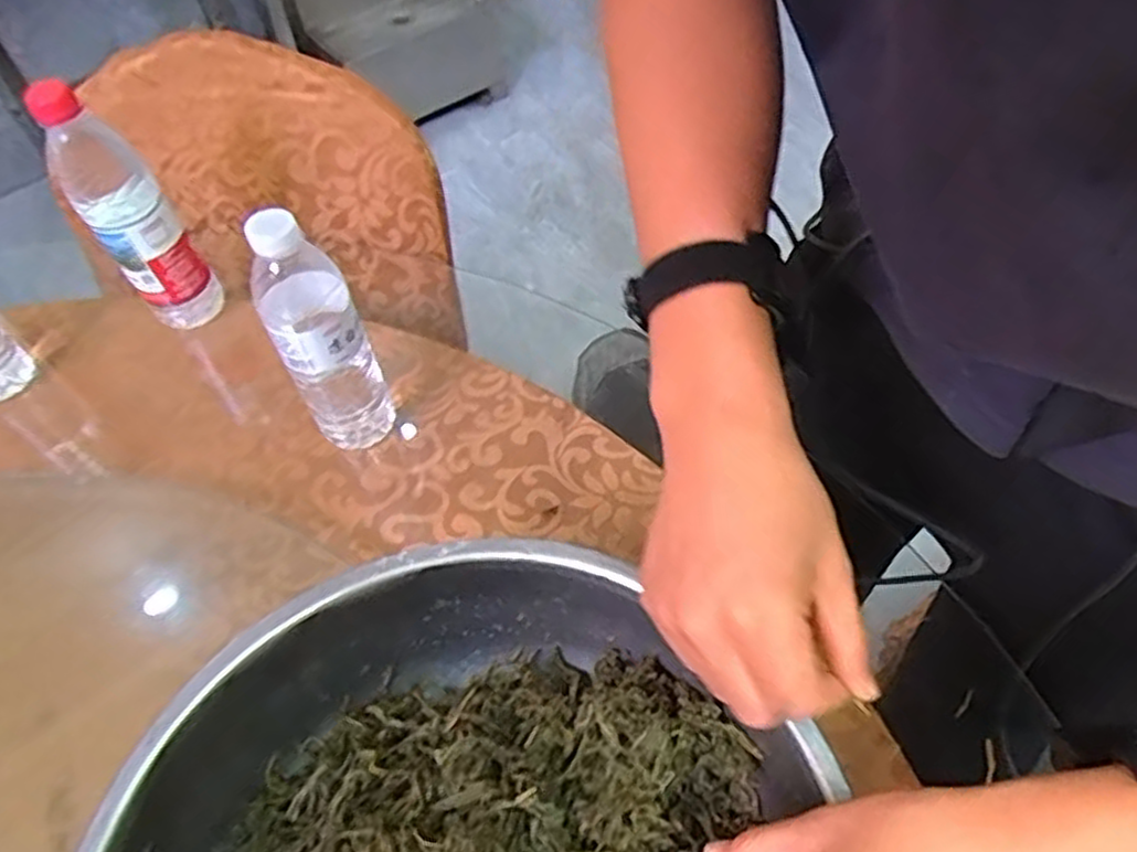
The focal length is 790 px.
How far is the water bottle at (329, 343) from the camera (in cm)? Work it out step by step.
Opposite edges: (258, 210), (375, 445)
Actual span ~ 19.5 cm
Span in the image = sqrt((375 - 258)**2 + (445 - 210)**2) = 263 px
Distance from the camera = focal length * actual span / span in the image = 790 * 19.5 / 263 = 58.6 cm
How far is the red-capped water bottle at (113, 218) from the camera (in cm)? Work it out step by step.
Opposite edges: (30, 83), (212, 320)
Actual span ~ 25.1 cm
Span in the image = sqrt((212 - 30)**2 + (320 - 83)**2) = 299 px
Distance from the camera = focal length * actual span / span in the image = 790 * 25.1 / 299 = 66.3 cm
